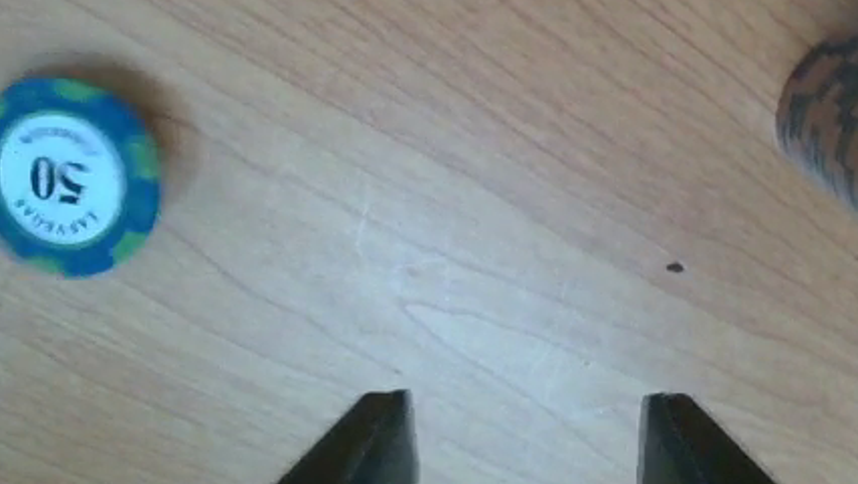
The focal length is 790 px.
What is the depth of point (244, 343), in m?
0.18
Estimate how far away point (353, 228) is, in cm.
17.6
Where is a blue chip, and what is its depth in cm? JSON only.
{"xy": [63, 162], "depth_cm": 15.1}
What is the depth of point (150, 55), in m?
0.15
